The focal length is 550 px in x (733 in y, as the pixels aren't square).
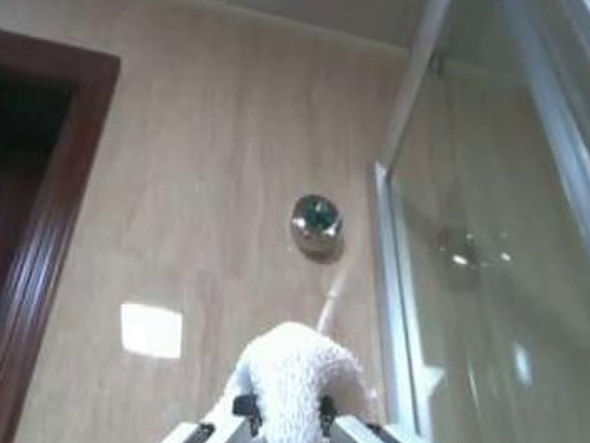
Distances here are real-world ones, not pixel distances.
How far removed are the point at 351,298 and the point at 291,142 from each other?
272mm

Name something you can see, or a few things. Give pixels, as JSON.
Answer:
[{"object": "towel", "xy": [291, 383]}]

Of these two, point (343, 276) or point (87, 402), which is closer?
point (87, 402)

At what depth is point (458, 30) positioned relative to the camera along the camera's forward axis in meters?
0.78

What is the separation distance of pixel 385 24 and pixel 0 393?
2.919ft

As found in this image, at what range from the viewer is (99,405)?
66.0cm

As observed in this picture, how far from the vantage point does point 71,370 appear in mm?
677

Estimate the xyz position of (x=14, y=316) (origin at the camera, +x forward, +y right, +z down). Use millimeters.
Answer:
(686, -377, 95)

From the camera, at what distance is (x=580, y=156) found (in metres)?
0.46

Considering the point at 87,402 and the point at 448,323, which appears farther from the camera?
the point at 448,323

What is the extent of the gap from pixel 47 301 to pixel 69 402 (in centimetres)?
12.0

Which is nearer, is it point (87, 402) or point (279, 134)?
point (87, 402)

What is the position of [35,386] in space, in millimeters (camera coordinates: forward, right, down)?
(655, -332, 158)

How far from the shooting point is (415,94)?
85.2 centimetres

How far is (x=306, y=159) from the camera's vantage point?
982 millimetres

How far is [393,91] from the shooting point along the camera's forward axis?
1.13 meters

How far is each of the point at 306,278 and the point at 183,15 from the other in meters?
0.55

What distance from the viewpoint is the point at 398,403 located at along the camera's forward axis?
71.3cm
